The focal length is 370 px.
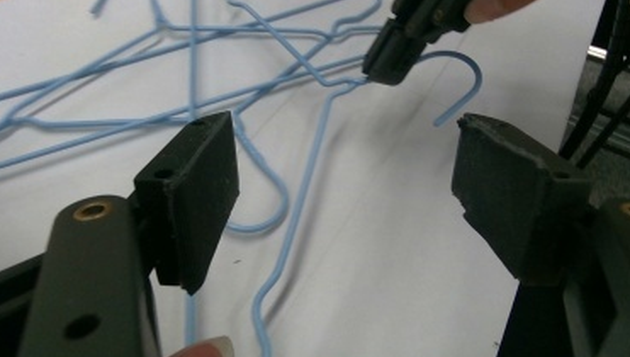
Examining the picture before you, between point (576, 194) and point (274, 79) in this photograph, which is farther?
point (274, 79)

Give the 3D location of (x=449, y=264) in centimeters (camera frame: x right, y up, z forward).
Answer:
(8.3, -5.3, 22.7)

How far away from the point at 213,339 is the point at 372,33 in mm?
288

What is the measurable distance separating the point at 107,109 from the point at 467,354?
29.5 centimetres

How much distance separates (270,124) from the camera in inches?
11.04

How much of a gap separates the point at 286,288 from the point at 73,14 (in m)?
0.326

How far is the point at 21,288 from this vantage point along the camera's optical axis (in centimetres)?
6.7

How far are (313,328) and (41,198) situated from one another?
192 mm

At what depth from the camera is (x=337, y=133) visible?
0.279 m

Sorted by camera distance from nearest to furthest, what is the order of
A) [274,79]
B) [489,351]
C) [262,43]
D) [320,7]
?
1. [489,351]
2. [274,79]
3. [262,43]
4. [320,7]

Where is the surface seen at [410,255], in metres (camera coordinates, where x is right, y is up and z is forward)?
(0.059, -0.048, 0.229)

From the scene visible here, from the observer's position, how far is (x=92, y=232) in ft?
0.228

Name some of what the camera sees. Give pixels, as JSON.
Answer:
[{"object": "held hanger", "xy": [301, 189]}]

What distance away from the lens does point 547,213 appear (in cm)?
7.6

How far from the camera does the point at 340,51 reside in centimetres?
32.9

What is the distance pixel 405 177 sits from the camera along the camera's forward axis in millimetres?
260

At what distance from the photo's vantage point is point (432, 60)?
1.076ft

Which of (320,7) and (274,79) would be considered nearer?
(274,79)
